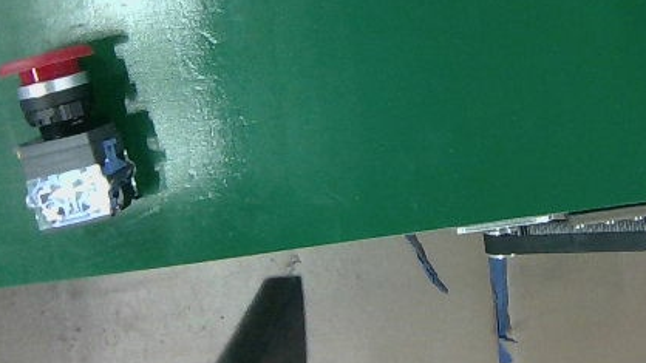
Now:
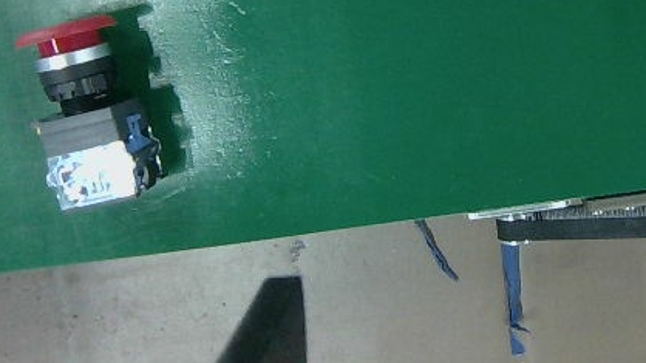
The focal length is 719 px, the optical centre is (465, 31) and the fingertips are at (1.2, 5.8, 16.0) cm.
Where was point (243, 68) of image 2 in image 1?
[215, 94]
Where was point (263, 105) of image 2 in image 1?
[233, 130]
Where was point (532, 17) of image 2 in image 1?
[512, 43]
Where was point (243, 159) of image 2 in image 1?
[214, 181]
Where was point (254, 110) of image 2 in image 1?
[225, 134]
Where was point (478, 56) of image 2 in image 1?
[458, 80]
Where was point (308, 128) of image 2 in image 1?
[277, 151]
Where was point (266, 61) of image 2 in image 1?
[237, 87]
